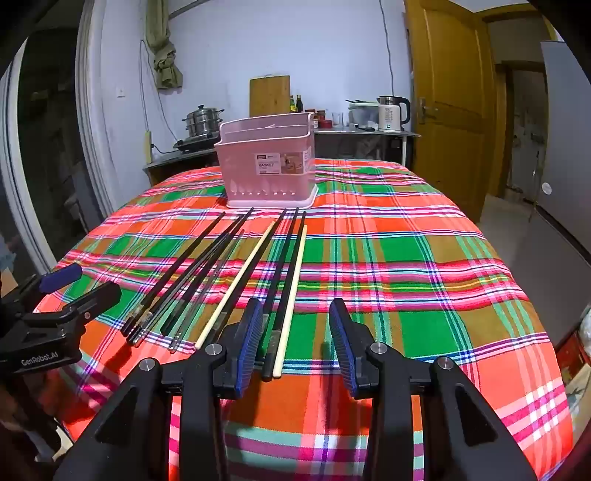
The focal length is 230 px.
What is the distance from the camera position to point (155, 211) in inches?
15.24

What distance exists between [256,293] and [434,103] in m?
1.66

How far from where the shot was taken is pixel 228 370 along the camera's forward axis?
0.07m

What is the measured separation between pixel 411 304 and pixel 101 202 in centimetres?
168.2

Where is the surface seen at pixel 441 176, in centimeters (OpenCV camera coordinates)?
(109.1, -53.0, 136.2)

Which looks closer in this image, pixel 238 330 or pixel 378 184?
pixel 238 330

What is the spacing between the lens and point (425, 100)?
1.07 meters

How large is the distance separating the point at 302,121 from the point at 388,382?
37.9 centimetres

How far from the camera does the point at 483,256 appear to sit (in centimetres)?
19.2

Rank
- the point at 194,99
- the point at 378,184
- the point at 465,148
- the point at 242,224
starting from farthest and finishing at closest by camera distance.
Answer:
1. the point at 194,99
2. the point at 465,148
3. the point at 378,184
4. the point at 242,224

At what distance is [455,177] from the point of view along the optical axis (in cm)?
135.9

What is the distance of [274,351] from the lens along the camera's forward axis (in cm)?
14.5

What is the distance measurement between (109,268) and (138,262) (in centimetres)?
5.7

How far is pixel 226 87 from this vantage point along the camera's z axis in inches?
54.68

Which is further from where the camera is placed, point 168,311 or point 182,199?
point 182,199

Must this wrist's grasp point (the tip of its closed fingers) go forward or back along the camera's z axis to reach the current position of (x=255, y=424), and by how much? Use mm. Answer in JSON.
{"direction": "back", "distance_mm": 27}

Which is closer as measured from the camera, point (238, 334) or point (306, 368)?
point (238, 334)

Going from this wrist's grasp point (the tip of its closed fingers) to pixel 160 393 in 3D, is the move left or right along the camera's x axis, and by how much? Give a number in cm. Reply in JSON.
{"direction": "left", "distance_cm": 4.6}

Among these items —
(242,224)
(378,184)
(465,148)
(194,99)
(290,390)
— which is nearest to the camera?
(290,390)

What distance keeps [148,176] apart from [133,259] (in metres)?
1.41

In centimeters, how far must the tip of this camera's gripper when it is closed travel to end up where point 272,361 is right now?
4.3

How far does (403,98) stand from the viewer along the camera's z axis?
1.04 metres

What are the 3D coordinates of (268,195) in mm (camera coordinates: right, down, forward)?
(-39, -81, 343)

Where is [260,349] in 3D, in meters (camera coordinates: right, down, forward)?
(-0.024, 0.072, 0.150)

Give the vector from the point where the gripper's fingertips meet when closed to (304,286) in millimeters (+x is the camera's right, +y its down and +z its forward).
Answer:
(8, -3, 71)

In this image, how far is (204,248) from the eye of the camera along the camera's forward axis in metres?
0.27

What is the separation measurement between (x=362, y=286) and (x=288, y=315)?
0.231 ft
